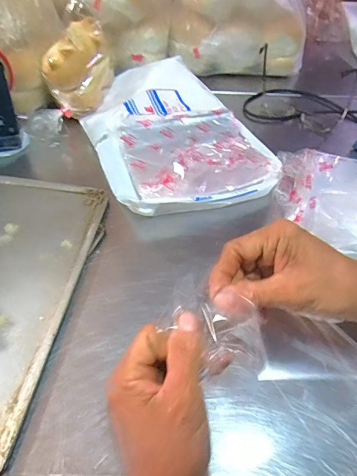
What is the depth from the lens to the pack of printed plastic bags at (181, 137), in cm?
57.1
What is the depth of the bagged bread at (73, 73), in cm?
59.7
